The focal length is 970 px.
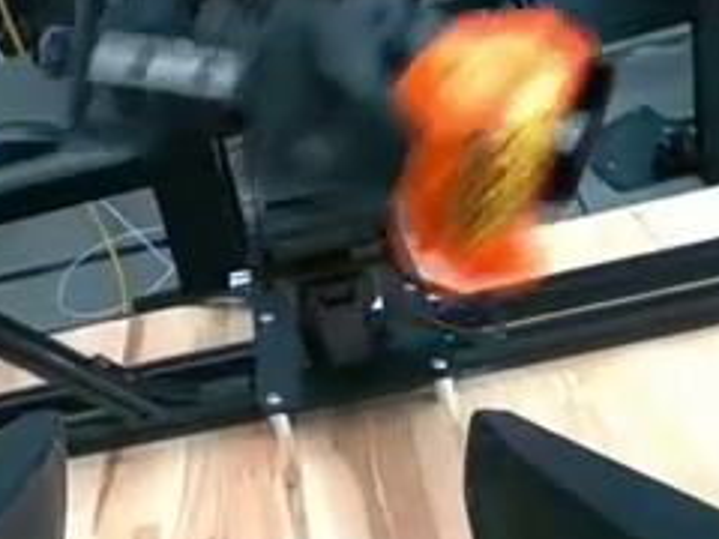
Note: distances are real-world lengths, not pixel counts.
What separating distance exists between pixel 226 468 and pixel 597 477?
1.755 feet

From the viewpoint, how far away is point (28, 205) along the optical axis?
3.373ft

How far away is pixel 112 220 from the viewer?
10.486ft

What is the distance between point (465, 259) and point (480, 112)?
38 millimetres

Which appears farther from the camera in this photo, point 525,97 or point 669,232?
point 669,232

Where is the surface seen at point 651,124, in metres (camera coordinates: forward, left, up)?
(2.818, -0.773, 0.394)

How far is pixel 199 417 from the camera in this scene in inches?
25.03

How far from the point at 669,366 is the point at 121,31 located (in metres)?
0.44

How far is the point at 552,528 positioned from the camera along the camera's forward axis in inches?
3.51

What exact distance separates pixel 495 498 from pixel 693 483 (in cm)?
46.6

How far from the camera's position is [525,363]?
25.64 inches

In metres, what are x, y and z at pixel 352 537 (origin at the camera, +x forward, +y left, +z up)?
(0.533, 0.006, -0.146)

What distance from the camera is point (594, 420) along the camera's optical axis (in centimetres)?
59.1

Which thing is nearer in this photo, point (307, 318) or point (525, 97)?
point (525, 97)

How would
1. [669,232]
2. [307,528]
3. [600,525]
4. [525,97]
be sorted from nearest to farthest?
[600,525] → [525,97] → [307,528] → [669,232]

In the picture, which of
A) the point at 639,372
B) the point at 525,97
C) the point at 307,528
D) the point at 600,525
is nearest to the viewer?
the point at 600,525

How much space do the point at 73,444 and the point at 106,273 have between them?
2.30 m

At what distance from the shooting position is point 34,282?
9.553 feet

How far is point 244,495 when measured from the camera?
0.58 meters

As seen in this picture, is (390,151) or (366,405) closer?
(390,151)

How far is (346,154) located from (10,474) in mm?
201

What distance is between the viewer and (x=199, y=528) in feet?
1.83

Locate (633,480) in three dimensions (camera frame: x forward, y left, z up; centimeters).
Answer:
(9.0, -2.3, -1.9)
